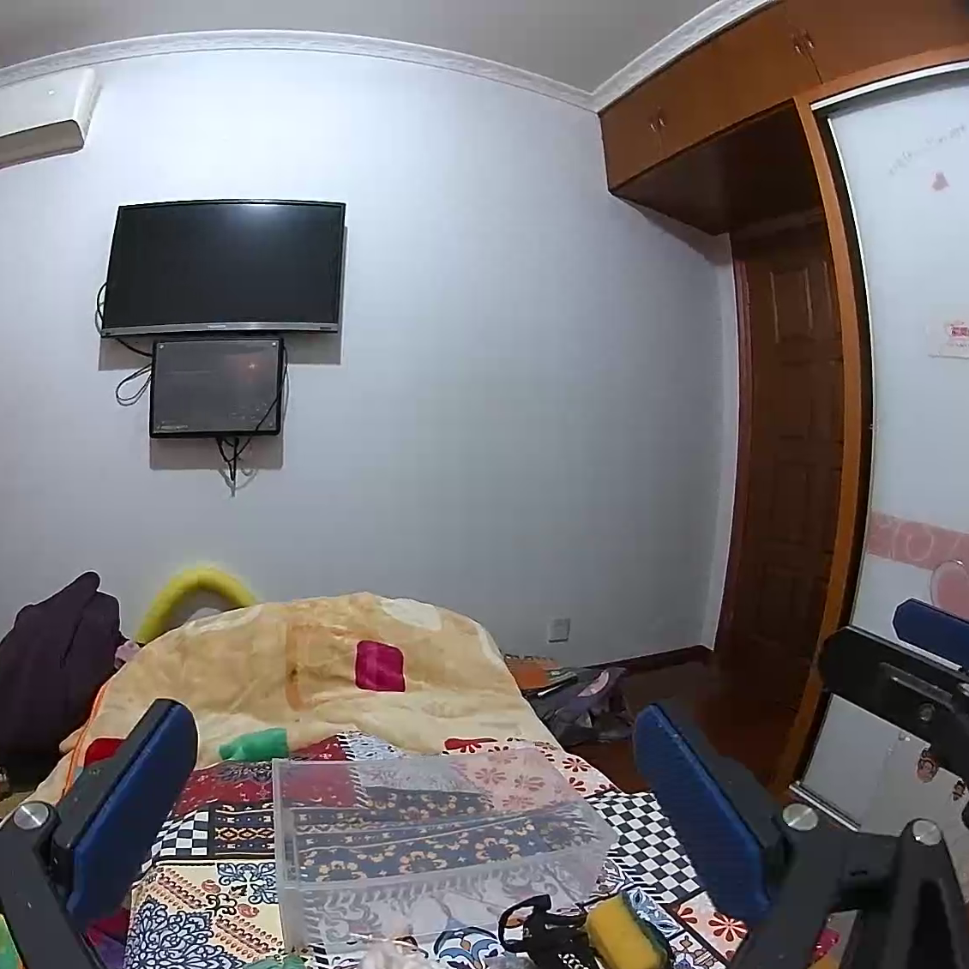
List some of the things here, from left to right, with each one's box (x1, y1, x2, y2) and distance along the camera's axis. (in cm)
beige blanket: [34, 593, 553, 802], 87.6 cm
black flat-screen television: [101, 201, 345, 336], 128.1 cm
green knitted glove: [220, 727, 289, 761], 64.1 cm
clear plastic box: [273, 747, 615, 950], 42.5 cm

